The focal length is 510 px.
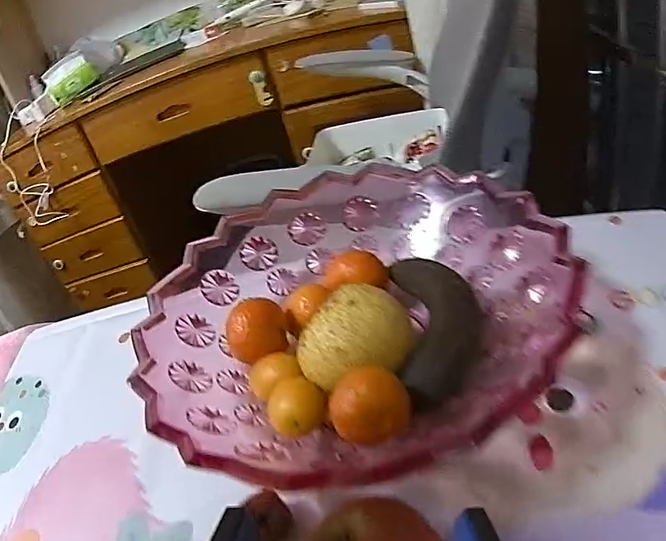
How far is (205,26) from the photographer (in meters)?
1.434

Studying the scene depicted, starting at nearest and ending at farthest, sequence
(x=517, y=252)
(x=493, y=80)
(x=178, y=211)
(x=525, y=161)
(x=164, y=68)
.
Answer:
(x=517, y=252)
(x=493, y=80)
(x=525, y=161)
(x=164, y=68)
(x=178, y=211)

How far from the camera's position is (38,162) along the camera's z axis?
1168 mm

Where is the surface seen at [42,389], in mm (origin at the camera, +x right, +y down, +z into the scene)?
(-269, 95, 402)

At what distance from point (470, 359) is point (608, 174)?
0.713 m

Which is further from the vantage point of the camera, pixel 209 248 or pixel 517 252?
pixel 209 248

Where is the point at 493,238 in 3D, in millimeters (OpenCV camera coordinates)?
(108, -25, 332)

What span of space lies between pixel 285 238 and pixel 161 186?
4.018 feet

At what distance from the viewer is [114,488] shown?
296 mm

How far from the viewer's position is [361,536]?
181 mm

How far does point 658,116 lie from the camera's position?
57.7cm

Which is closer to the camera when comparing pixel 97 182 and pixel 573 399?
pixel 573 399

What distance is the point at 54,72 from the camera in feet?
3.966

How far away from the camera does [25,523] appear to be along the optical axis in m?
0.289

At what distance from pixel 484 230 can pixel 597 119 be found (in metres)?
0.630

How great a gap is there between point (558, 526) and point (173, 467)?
0.237 meters

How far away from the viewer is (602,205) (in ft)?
2.813

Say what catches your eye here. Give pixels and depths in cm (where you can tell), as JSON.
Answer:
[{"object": "pink glass plate", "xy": [204, 291]}, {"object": "yellow round fruit", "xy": [352, 337], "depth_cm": 26.1}, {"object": "dark curved fruit", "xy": [443, 333], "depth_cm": 27.9}, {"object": "small brown fruit", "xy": [270, 519], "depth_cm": 23.2}]
